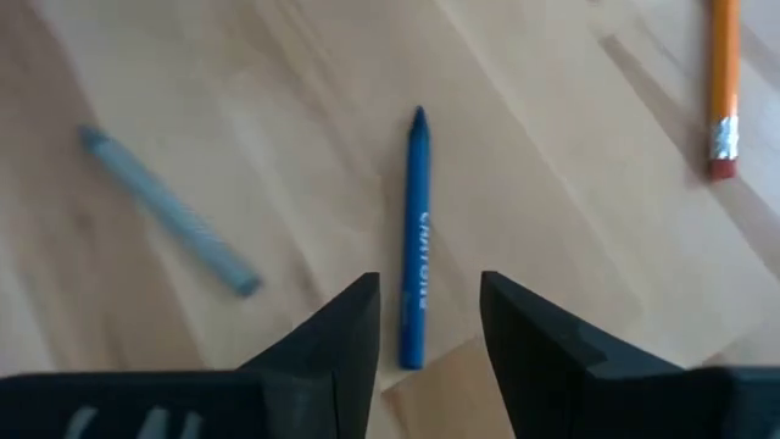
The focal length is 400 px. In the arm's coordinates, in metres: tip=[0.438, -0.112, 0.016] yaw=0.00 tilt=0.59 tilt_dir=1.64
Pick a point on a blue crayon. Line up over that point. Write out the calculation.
Blue crayon: pixel (414, 237)
Where the gripper would land: (432, 291)
Error right in the picture ≈ -0.006 m
Error up in the picture ≈ 0.018 m
Picture right, in the arm's axes = (cos(yaw), sin(yaw)) = (cos(0.00), sin(0.00)) = (1.000, 0.000)
Picture up, in the arm's axes = (-sin(yaw), cos(yaw)) = (0.000, 1.000)
Move = error right × picture right + error up × picture up = -0.006 × (1.000, 0.000) + 0.018 × (0.000, 1.000) = (-0.006, 0.018) m
Goal = tip + move = (0.438, -0.112) + (-0.006, 0.018) = (0.432, -0.094) m
Length of the move = √((-0.006)² + 0.018²) = 0.019 m
Lined up already (within 0.02 m)? 0.019 < 0.02, so yes
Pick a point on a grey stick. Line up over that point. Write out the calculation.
Grey stick: pixel (172, 226)
Where the gripper would land: (432, 291)
Error right in the picture ≈ -0.091 m
Error up in the picture ≈ 0.022 m
Picture right, in the arm's axes = (cos(yaw), sin(yaw)) = (cos(0.00), sin(0.00)) = (1.000, 0.000)
Picture up, in the arm's axes = (-sin(yaw), cos(yaw)) = (0.000, 1.000)
Move = error right × picture right + error up × picture up = -0.091 × (1.000, 0.000) + 0.022 × (0.000, 1.000) = (-0.091, 0.022) m
Goal = tip + move = (0.438, -0.112) + (-0.091, 0.022) = (0.347, -0.090) m
Length of the move = √((-0.091)² + 0.022²) = 0.094 m
Lined up already (within 0.02 m)? 0.094 ≥ 0.02, so no
